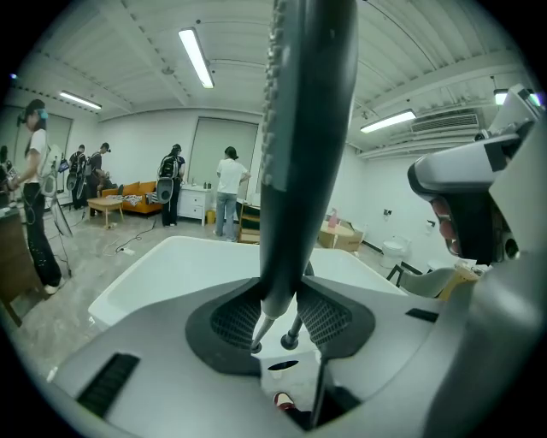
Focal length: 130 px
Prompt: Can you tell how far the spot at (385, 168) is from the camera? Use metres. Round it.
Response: About 2.79 m.

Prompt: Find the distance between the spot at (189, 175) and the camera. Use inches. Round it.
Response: Around 109 in.

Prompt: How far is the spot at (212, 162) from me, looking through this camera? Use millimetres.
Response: 2826 mm from the camera.

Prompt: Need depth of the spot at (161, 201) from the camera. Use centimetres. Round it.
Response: 186 cm or so.

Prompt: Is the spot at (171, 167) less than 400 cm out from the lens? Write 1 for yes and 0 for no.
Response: 1

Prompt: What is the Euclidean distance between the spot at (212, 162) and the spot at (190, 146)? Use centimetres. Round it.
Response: 69 cm or so.

